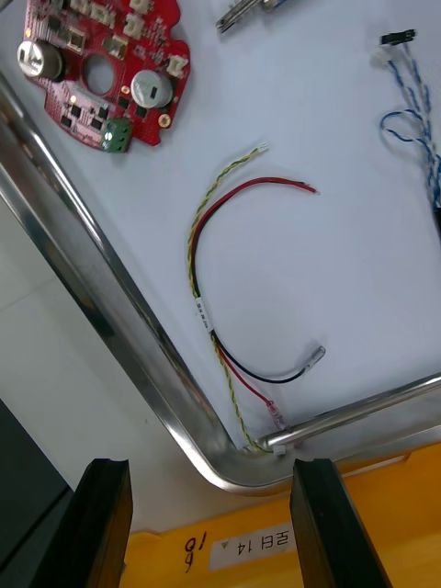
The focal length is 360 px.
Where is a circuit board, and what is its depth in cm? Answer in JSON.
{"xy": [140, 48], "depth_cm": 17.4}
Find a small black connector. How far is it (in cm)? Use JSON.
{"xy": [409, 35], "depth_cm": 16.5}
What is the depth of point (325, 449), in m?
0.229
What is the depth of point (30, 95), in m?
0.201
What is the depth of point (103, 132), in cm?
19.4
